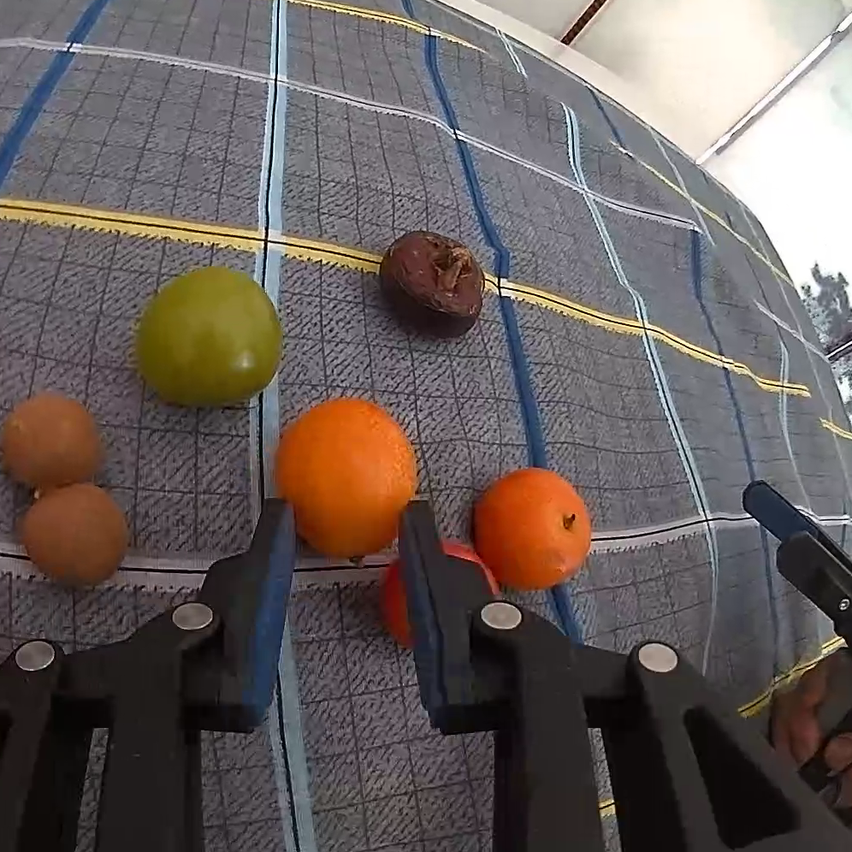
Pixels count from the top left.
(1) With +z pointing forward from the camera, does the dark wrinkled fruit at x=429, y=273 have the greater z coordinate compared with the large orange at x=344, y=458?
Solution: yes
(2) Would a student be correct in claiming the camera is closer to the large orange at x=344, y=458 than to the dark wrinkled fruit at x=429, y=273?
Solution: yes
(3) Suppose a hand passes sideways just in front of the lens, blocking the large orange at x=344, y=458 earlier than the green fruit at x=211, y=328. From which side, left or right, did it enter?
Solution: right
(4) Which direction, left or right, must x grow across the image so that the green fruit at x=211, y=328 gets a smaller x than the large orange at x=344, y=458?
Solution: right
